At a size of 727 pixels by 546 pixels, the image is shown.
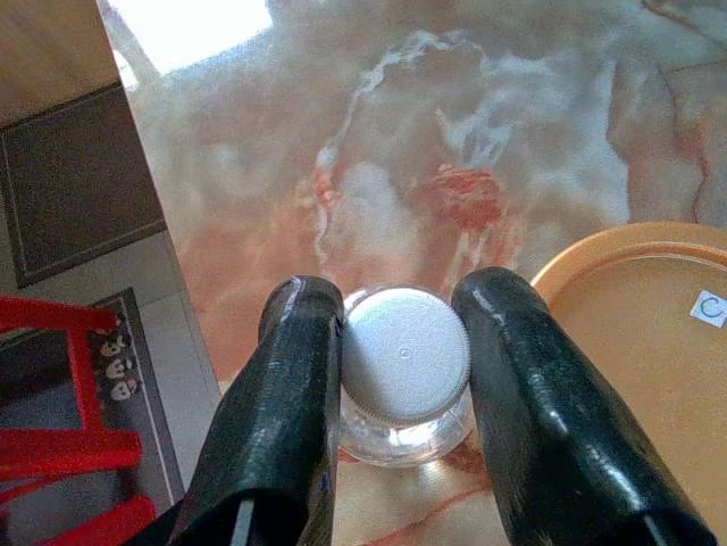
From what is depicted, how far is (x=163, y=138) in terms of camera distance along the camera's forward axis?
28.1cm

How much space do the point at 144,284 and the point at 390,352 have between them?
1106mm

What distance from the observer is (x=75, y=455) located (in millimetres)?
796

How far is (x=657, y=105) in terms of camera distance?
259mm

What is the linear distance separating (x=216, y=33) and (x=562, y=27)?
22.2 cm

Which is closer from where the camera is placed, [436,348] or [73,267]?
[436,348]

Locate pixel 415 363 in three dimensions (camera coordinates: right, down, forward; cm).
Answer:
(0.9, 1.8, 8.9)

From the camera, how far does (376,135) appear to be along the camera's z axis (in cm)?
26.8

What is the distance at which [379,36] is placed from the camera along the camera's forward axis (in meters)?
0.291

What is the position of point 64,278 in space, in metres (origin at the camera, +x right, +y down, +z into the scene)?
(-0.728, 0.015, 1.088)

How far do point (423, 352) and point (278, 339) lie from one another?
3.1 centimetres

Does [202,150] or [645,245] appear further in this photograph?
[202,150]

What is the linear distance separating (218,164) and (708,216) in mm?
269

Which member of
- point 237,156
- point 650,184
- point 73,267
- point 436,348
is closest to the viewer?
point 436,348

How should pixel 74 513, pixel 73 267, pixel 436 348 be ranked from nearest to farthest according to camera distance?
pixel 436 348
pixel 74 513
pixel 73 267

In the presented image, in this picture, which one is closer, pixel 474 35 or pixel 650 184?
pixel 650 184

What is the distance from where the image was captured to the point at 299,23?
0.986ft

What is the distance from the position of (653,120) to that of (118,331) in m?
1.090

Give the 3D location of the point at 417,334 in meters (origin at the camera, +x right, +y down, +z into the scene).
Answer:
(0.010, 0.013, 0.091)

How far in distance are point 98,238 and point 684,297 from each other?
1219 millimetres

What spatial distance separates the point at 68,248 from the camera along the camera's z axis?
110.7 centimetres

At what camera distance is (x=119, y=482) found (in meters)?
0.940

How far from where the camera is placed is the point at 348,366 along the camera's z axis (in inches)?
3.51
